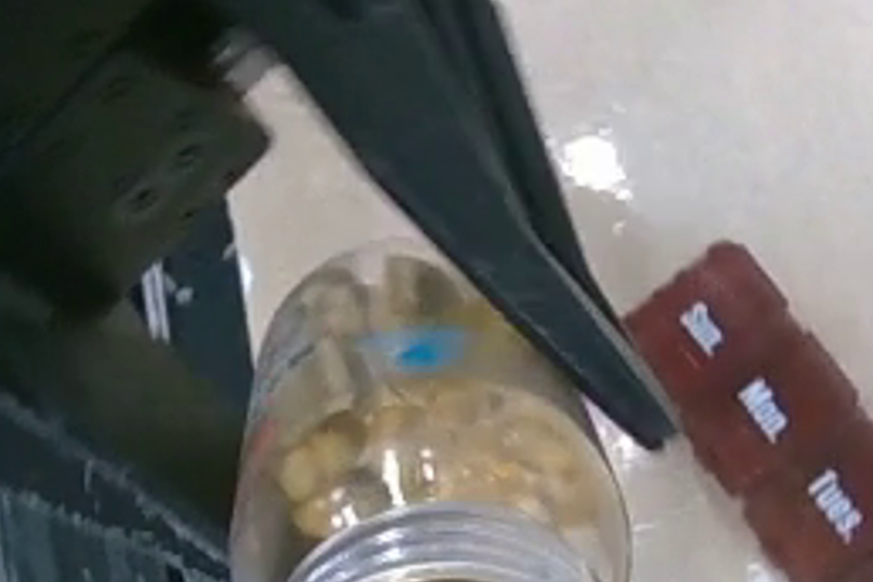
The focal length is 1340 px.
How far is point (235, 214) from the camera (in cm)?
42.4
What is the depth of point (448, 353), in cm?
16.9
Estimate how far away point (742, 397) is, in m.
0.33
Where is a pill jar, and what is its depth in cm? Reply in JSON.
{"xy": [431, 529], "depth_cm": 13.6}
